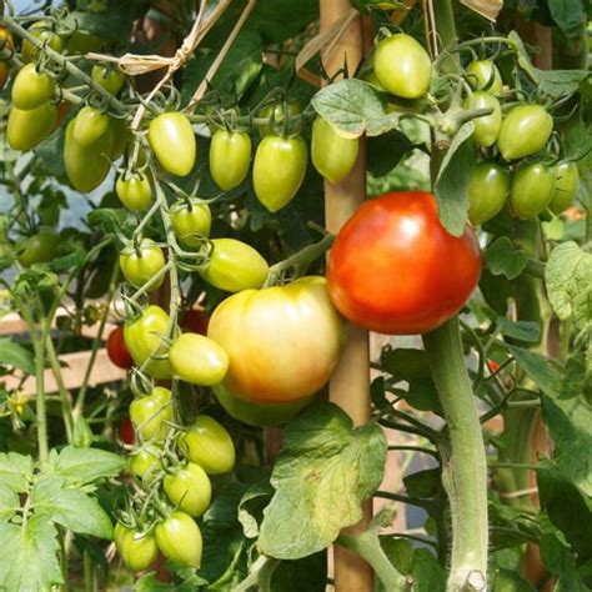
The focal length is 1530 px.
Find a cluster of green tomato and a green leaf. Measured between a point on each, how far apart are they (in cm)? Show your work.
Cluster of green tomato: at (488, 134), depth ≈ 72.0 cm
Green leaf: at (320, 481), depth ≈ 75.2 cm
Difference across the image ≈ 18.5 cm
Depth difference = 75.2 - 72.0 = 3.2 cm
Total distance = sqrt(difference across the image^2 + depth difference^2) = sqrt(18.5^2 + 3.2^2) = 18.8 cm
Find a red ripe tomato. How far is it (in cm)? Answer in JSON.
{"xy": [401, 266], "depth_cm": 71.4}
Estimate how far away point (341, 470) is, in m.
0.755
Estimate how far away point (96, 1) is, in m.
1.007
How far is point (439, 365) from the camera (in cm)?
75.2
